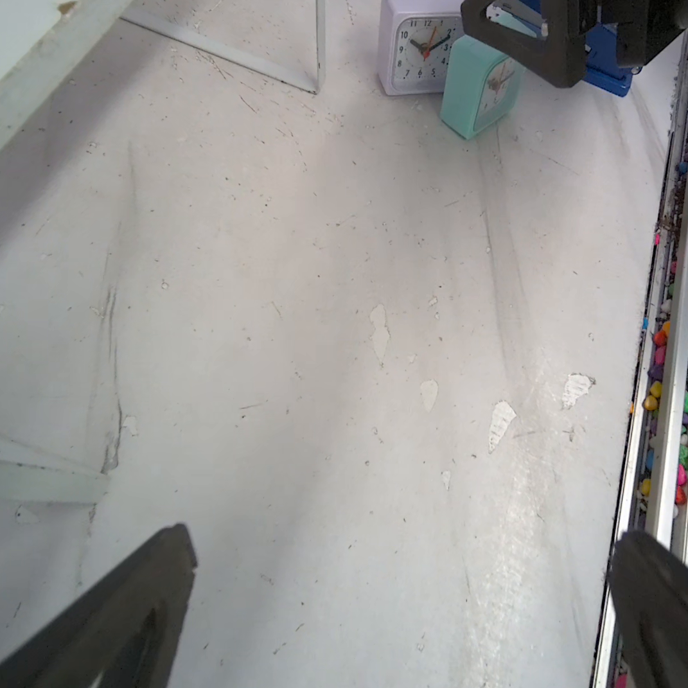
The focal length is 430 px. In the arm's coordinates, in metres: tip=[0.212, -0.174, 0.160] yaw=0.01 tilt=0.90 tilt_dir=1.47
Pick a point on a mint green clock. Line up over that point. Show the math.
Mint green clock: at (484, 75)
Where the gripper would land: (372, 535)
Error right in the image ≈ 0.066 m
Error up in the image ≈ 0.262 m
Image right, in the arm's axes = (cos(yaw), sin(yaw)) = (cos(0.01), sin(0.01)) = (1.000, 0.010)
Image up, in the arm's axes = (-sin(yaw), cos(yaw)) = (-0.010, 1.000)
Move = error right · image right + error up · image up = 0.066 · (1.000, 0.010) + 0.262 · (-0.010, 1.000) = (0.063, 0.263) m
Goal = tip + move = (0.212, -0.174) + (0.063, 0.263) = (0.275, 0.089) m
Length of the move = √(0.063² + 0.263²) = 0.270 m
Lined up before moving (within 0.02 m)? 0.270 ≥ 0.02, so no
